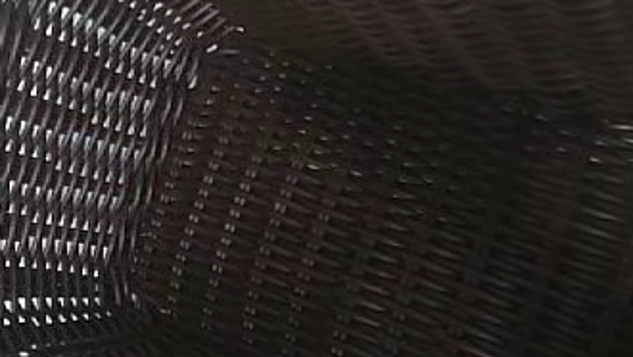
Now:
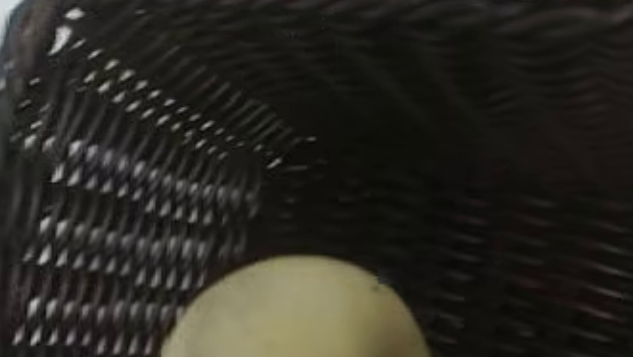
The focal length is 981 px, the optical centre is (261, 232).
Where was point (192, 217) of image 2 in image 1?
[141, 79]
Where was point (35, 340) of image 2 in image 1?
[7, 149]
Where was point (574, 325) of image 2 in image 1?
[402, 172]
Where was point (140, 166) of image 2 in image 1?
[102, 30]
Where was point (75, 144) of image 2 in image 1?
[52, 4]
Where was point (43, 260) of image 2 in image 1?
[19, 88]
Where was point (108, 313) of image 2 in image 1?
[66, 140]
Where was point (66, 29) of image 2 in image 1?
out of view
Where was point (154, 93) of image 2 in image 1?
out of view
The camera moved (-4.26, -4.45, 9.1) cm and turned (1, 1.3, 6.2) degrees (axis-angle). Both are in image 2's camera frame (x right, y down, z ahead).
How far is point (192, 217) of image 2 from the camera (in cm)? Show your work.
Match in image 1: (141, 79)
Lens distortion: small
With the camera's turn undone = (141, 79) rotated by (-1, -1.3, -6.2) degrees = (104, 111)
Parallax in y = 111 - 217 = -106 px
Pixels from centre = 111 - 232 = -121 px
Depth = (focal length * move down - pixels from centre * move ahead) / parallax = (981 * (-4.45) - (-121) * 9.1) / (-106) = (-4365.45 - (-1101.1)) / (-106) = -3264.35 / (-106) = 30.8 cm
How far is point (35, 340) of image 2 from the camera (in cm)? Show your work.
Match in image 1: (7, 149)
Lens distortion: small
With the camera's turn undone = (7, 149) rotated by (-1, -1.3, -6.2) degrees = (-23, 195)
Parallax in y = 195 - 340 = -145 px
Pixels from centre = 195 - 232 = -37 px
Depth = (focal length * move down - pixels from centre * move ahead) / parallax = (981 * (-4.45) - (-37) * 9.1) / (-145) = (-4365.45 - (-336.7)) / (-145) = -4028.75 / (-145) = 27.8 cm
